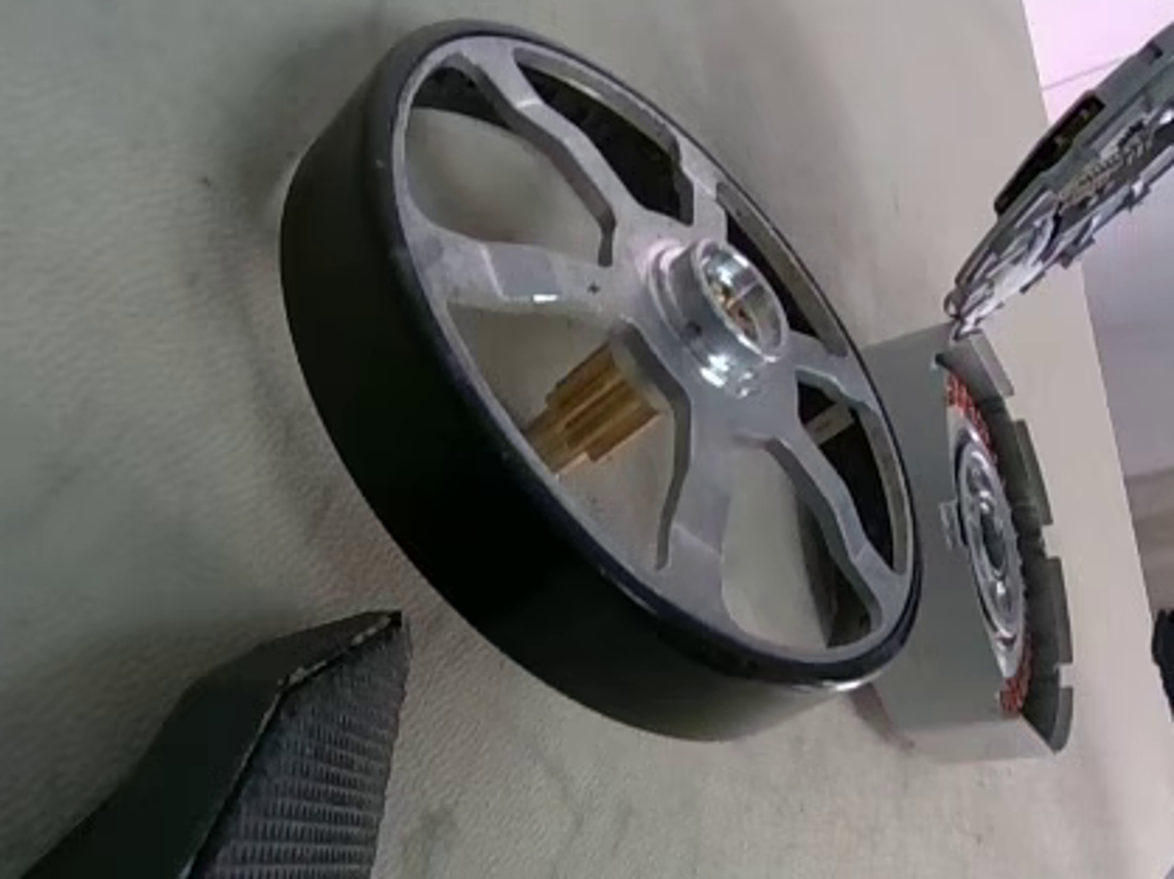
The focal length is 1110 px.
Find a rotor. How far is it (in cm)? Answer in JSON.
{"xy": [728, 445], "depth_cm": 12.6}
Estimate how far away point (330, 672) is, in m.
0.084
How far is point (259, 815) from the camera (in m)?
0.070
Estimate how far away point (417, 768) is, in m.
0.112
